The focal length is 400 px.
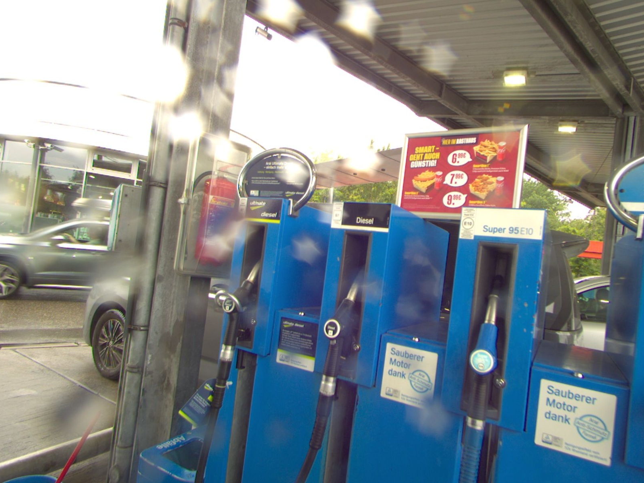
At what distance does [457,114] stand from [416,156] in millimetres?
224

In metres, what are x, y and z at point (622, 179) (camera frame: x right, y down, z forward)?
(5.51, -1.10, 7.15)

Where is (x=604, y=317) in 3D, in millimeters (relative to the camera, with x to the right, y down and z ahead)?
(943, 246, 1290)

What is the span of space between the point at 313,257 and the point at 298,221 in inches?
5.5

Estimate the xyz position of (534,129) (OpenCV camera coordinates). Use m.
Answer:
(0.67, -0.34, 1.23)

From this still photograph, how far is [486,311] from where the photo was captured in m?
2.22

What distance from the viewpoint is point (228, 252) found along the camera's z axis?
1.94 metres

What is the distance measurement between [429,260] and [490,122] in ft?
1.63

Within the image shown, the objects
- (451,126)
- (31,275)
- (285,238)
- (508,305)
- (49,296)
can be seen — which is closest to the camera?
(285,238)

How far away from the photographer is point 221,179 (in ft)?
6.04

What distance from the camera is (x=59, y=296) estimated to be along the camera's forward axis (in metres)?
7.85

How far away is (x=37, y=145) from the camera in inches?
518

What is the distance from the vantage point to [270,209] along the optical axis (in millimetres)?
1359

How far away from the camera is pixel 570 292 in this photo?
998 mm

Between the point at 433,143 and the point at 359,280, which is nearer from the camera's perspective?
the point at 433,143

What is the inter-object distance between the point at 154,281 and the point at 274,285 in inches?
53.0

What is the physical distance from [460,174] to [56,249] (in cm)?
803

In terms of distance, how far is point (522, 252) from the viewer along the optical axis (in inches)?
38.9

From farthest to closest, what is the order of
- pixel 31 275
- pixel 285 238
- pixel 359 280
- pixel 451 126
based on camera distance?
pixel 31 275 → pixel 359 280 → pixel 451 126 → pixel 285 238

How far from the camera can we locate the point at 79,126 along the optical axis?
13.0m

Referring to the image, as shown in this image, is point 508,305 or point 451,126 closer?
point 451,126

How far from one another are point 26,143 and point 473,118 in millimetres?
15658

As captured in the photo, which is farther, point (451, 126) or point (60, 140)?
point (60, 140)
